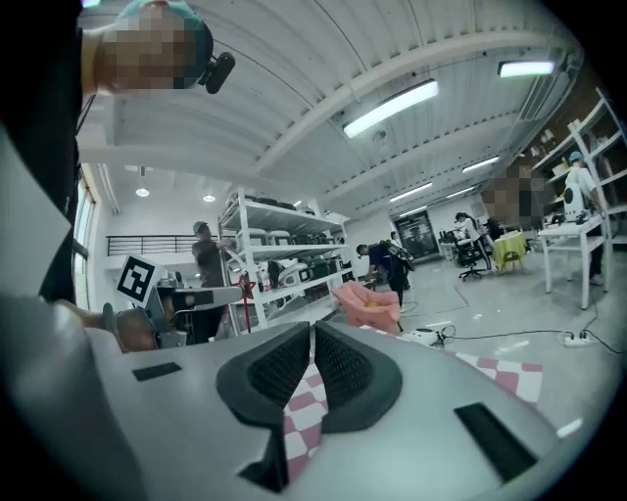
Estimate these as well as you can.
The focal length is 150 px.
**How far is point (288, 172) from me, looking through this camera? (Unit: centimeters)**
Looks like 257cm.

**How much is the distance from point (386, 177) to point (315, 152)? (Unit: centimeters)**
roughly 223cm

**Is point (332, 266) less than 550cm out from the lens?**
yep

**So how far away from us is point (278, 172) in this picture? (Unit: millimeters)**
The depth is 2491mm.

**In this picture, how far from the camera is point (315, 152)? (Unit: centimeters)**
I'd say 218cm.

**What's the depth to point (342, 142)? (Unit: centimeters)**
About 206cm from the camera.

